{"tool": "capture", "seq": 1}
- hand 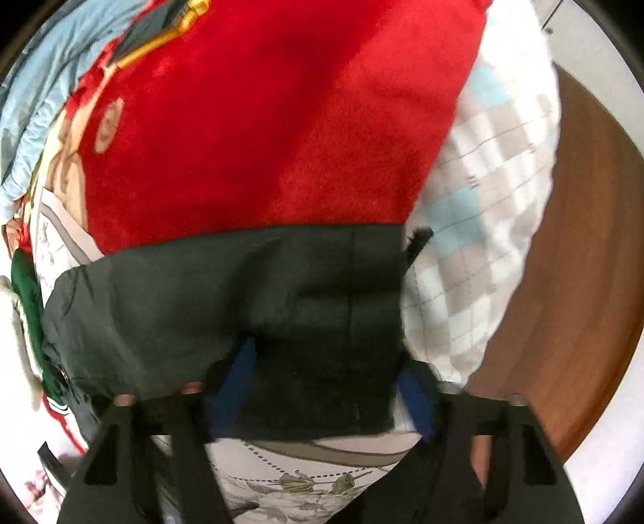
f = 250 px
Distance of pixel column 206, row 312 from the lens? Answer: The z-distance from the camera to pixel column 206, row 312 is 0.09 m.
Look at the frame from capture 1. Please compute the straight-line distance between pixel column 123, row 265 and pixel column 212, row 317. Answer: The 3D distance between pixel column 123, row 265 and pixel column 212, row 317 comes to 0.05 m.
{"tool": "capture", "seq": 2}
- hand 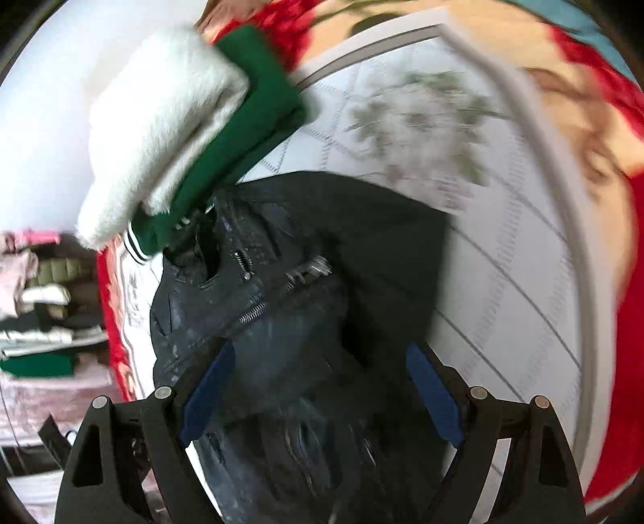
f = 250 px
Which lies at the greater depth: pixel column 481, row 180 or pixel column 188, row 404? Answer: In terms of distance to the camera, between pixel column 481, row 180 and pixel column 188, row 404 the larger belongs to pixel column 481, row 180.
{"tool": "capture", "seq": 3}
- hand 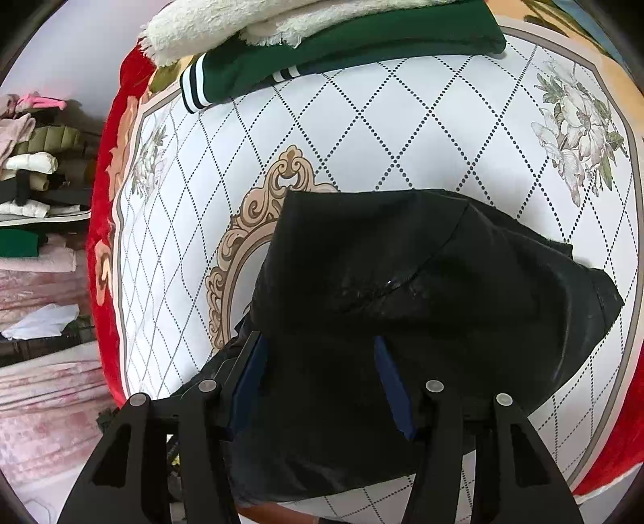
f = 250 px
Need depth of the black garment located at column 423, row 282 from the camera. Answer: The black garment located at column 423, row 282 is at a depth of 0.12 m.
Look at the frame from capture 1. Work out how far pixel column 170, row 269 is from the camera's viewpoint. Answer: The picture puts pixel column 170, row 269 at a depth of 0.08 m.
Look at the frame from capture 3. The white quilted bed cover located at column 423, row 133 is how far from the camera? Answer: Seen from the camera, the white quilted bed cover located at column 423, row 133 lies at a depth of 0.15 m.
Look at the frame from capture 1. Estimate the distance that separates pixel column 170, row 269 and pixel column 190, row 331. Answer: The vector from pixel column 170, row 269 to pixel column 190, row 331 has a length of 0.03 m.
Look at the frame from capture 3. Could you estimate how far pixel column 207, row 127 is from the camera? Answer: The camera is separated from pixel column 207, row 127 by 0.25 m.
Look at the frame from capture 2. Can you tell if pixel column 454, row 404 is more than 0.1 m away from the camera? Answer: No.
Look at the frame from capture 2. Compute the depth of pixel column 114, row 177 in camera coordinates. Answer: Judging by eye, pixel column 114, row 177 is 0.20 m from the camera.
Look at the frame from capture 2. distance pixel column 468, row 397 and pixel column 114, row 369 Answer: The distance of pixel column 468, row 397 from pixel column 114, row 369 is about 0.91 m.
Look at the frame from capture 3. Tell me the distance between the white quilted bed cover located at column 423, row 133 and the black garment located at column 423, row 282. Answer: The straight-line distance between the white quilted bed cover located at column 423, row 133 and the black garment located at column 423, row 282 is 0.12 m.
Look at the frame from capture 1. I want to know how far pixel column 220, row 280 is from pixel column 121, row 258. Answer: The Euclidean distance from pixel column 220, row 280 to pixel column 121, row 258 measures 0.05 m.
